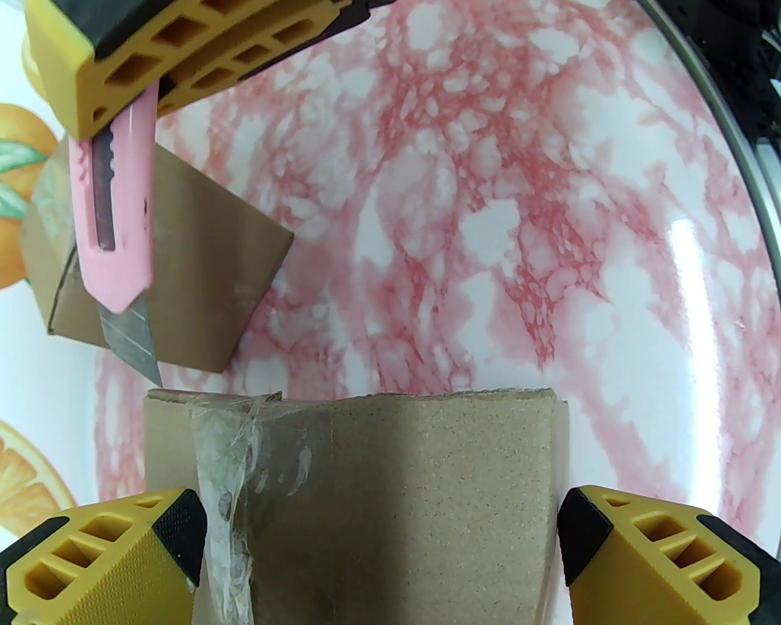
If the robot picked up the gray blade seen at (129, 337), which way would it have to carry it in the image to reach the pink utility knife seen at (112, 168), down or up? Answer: Up.
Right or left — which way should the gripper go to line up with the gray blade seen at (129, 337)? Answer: Left.
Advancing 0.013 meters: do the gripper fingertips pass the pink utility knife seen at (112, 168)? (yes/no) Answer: No.
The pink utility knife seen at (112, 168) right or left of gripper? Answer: Left.
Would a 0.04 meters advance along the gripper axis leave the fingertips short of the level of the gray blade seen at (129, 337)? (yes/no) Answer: No.
